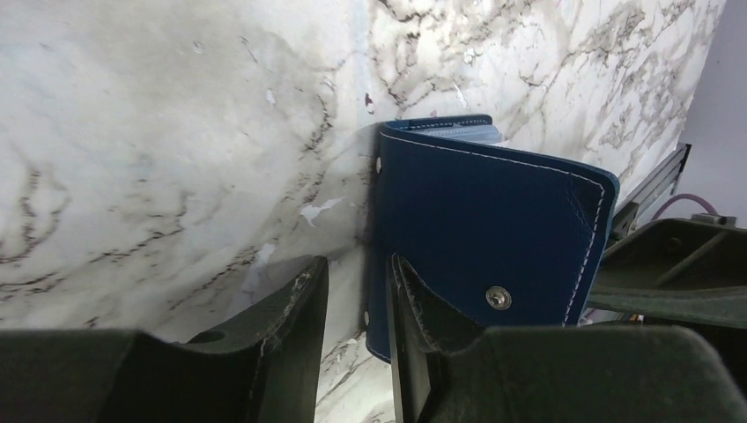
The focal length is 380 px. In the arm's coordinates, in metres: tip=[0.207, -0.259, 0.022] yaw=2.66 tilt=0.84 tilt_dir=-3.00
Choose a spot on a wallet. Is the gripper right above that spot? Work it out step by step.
Wallet: pixel (491, 213)
Spot straight below the gripper: (339, 253)
Offset right in the image ~ 0.025 m
Offset up in the image ~ 0.027 m
Image right, in the arm's axes = (cos(yaw), sin(yaw)) = (cos(2.66), sin(2.66)) = (-0.886, 0.463)
Image up, in the arm's axes = (-sin(yaw), cos(yaw)) = (-0.463, -0.886)
Move = offset right * image right + offset up * image up = 0.025 * (-0.886, 0.463) + 0.027 * (-0.463, -0.886) = (-0.035, -0.012) m
Goal = tip + move = (0.207, -0.259) + (-0.035, -0.012) = (0.172, -0.271) m
Length of the move = sqrt((-0.035)**2 + (-0.012)**2) = 0.037 m
Lined up (within 0.02 m)? 0.037 >= 0.02, so no
